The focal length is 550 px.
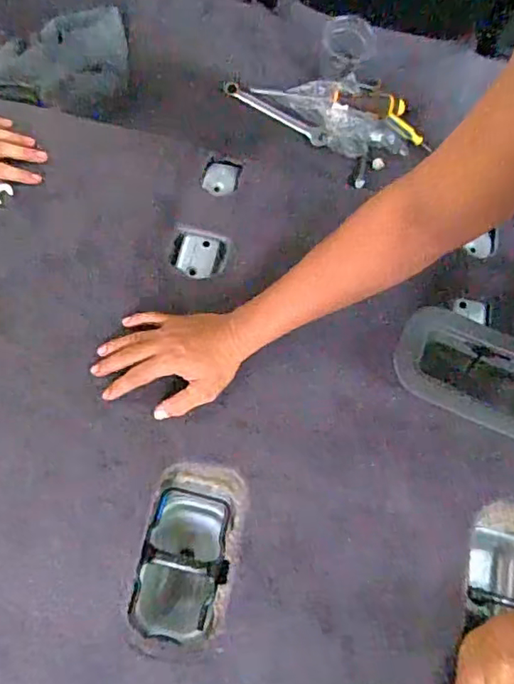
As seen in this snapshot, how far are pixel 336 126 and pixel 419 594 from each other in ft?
2.087

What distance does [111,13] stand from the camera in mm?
871

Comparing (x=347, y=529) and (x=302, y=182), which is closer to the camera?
(x=347, y=529)

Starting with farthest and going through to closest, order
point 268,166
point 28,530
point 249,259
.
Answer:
point 268,166 > point 249,259 > point 28,530

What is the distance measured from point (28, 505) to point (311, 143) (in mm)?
616

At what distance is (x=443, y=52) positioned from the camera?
2.880 ft

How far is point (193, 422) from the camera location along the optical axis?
59.8 cm

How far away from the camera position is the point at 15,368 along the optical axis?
60.2 cm

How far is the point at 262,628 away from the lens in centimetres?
56.7

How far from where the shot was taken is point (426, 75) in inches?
35.63

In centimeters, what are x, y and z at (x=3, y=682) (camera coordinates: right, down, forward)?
(-23.1, 30.9, 51.4)

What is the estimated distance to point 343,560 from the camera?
59.0 cm

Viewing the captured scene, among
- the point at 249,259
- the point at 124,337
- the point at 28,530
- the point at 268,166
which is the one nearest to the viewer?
the point at 28,530

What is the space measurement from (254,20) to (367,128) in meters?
0.273

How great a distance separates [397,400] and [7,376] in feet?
1.417

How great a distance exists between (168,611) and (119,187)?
507 millimetres

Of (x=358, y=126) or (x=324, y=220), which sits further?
(x=358, y=126)

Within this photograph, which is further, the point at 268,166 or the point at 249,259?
the point at 268,166

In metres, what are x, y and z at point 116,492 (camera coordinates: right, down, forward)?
(-0.144, 0.154, 0.571)

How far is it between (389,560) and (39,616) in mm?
355

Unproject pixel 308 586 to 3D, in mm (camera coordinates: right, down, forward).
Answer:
(53, 251, 581)

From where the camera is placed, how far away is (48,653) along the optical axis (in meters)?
0.526

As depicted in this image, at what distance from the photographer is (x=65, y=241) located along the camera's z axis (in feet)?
2.156
